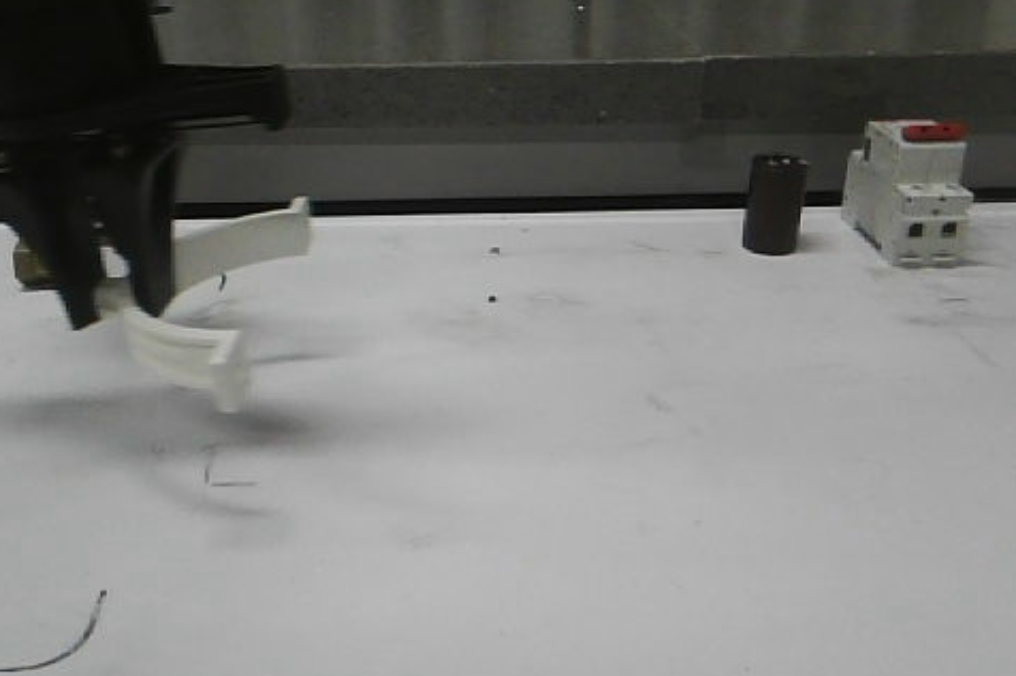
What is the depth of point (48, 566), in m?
0.361
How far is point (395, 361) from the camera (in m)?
0.491
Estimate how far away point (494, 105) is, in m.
0.625
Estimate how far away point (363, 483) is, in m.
0.403
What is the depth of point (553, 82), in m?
0.617
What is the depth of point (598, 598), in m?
0.343
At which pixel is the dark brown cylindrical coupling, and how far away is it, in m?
(775, 205), 0.577 m
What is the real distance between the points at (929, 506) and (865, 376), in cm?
10.0
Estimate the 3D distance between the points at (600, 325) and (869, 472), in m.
0.152
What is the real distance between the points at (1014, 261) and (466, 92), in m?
0.321
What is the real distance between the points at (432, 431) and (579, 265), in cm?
18.8
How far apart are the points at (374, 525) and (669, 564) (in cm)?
10.4
